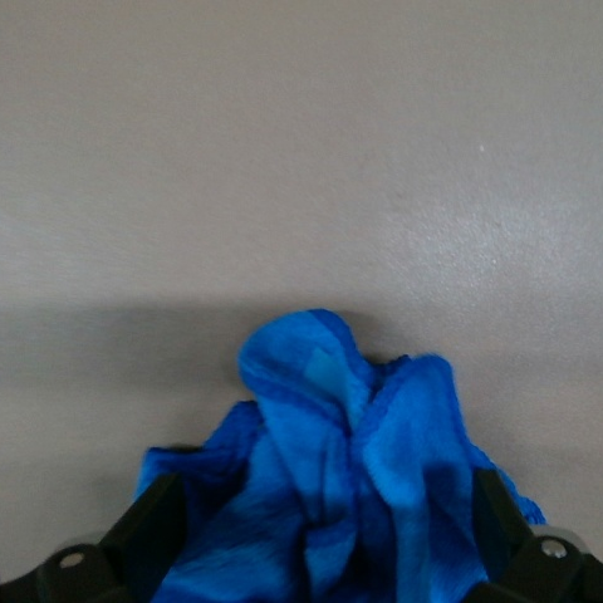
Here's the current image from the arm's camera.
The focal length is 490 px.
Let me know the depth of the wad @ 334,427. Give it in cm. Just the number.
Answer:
14.1
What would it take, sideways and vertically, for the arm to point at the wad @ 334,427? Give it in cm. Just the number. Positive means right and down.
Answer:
[0.3, -2.6]
